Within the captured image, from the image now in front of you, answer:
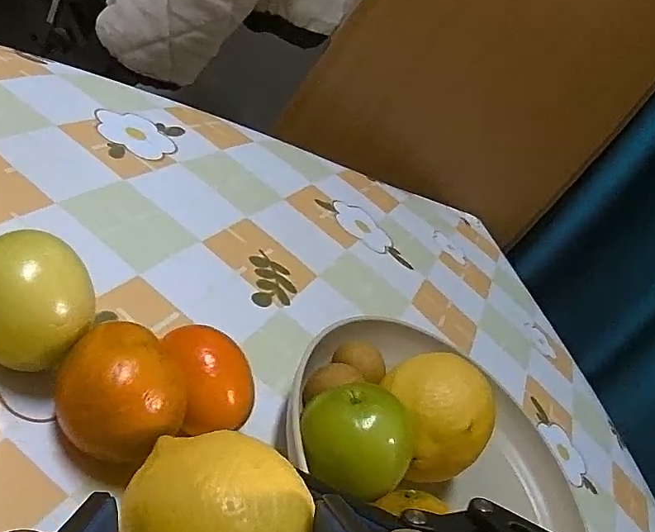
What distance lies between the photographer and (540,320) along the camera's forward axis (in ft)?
1.937

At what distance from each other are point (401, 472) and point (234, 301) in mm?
130

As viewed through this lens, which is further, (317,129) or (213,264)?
(317,129)

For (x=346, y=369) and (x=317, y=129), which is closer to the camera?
(x=346, y=369)

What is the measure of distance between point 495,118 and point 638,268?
0.236 metres

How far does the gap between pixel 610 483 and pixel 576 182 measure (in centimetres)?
38.8

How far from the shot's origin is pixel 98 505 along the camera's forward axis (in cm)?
12.2

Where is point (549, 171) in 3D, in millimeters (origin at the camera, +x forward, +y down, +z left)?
(702, -118, -267)

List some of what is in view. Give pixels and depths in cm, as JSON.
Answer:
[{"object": "brown board", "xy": [558, 11], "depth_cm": 60.7}, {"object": "yellow-green apple", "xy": [26, 300], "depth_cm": 17.6}, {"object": "cream plate", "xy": [542, 473], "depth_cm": 33.3}, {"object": "large yellow lemon", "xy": [220, 523], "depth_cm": 13.6}]

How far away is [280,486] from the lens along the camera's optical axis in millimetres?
146

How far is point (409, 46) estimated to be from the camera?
0.646m

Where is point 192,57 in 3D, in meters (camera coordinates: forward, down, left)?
(0.792, -0.287, 0.171)

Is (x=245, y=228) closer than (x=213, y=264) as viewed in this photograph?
No

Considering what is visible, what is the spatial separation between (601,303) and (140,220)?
57.2cm

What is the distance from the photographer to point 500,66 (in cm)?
64.7

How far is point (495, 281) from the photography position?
1.917ft

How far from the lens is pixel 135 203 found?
318mm

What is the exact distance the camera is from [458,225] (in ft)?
2.118
